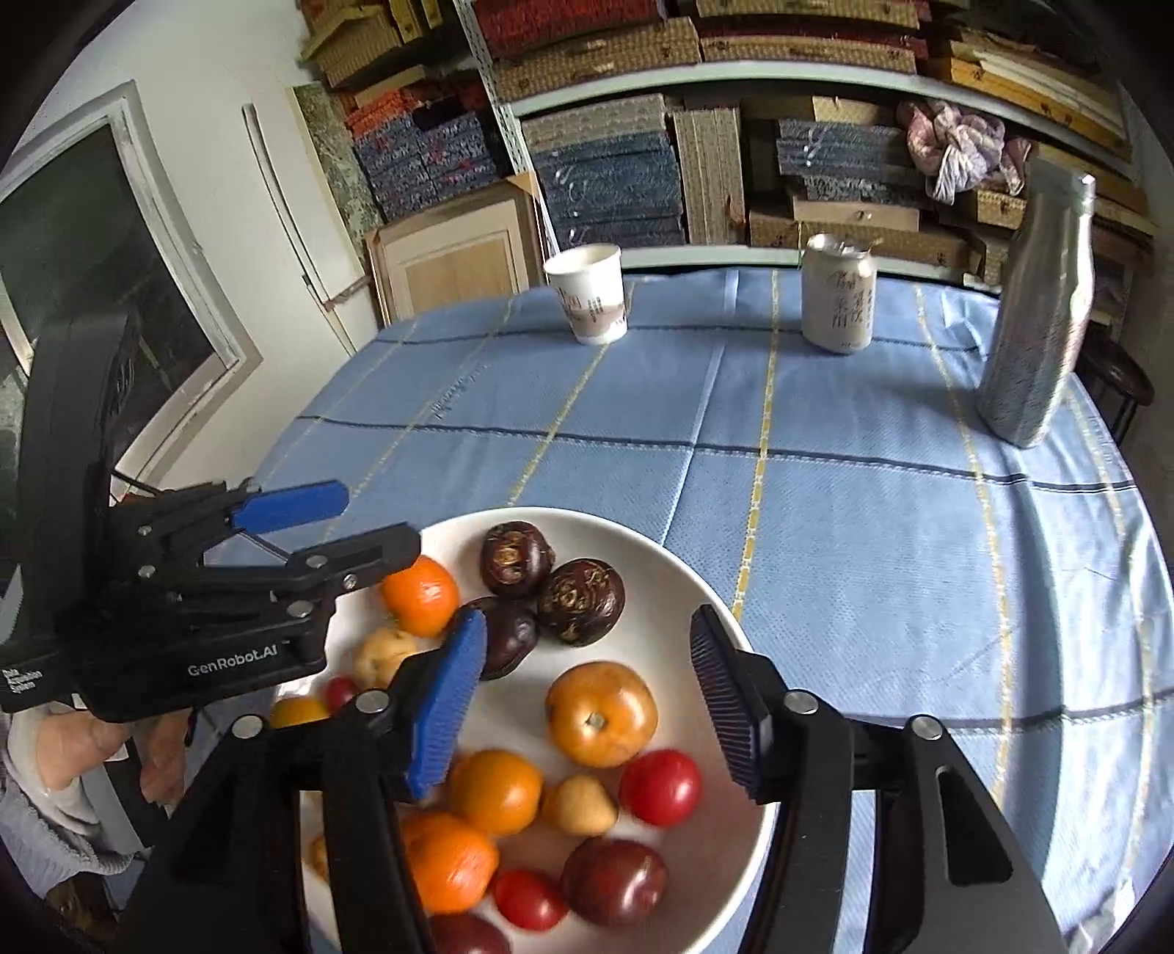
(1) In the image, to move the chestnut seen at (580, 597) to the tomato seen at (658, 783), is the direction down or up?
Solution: Down
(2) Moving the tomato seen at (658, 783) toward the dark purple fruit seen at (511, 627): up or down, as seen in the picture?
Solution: Up
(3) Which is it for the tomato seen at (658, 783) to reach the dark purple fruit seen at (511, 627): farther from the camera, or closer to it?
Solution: Farther
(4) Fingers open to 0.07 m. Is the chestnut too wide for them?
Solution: No
